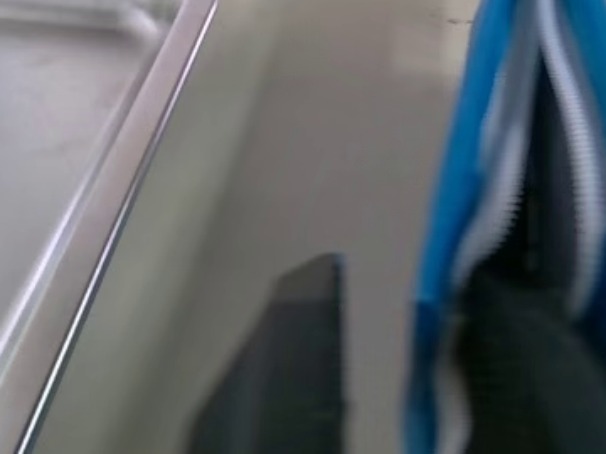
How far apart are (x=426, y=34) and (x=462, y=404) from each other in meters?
0.212

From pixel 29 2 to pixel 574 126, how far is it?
0.252 meters

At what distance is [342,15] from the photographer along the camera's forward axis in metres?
0.281

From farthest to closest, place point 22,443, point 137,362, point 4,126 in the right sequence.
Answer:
point 4,126
point 137,362
point 22,443

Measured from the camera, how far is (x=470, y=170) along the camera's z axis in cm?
8.0

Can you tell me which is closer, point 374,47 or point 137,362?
point 137,362

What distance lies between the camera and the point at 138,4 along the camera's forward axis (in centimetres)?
26.0

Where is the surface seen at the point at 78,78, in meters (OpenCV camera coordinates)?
(-0.083, -0.055, 0.246)

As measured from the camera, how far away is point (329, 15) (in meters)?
0.281

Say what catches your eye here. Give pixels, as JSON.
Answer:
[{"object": "pack", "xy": [534, 140]}]

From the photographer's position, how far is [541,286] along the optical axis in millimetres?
83

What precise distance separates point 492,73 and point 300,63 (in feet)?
0.601

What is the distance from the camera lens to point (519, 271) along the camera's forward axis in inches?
3.46

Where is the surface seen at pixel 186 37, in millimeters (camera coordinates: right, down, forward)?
(-39, -63, 219)

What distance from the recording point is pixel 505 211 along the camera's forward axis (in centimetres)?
8.7

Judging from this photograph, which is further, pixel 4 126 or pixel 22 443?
pixel 4 126

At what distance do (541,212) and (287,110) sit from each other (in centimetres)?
15.8

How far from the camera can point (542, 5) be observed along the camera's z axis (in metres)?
0.089
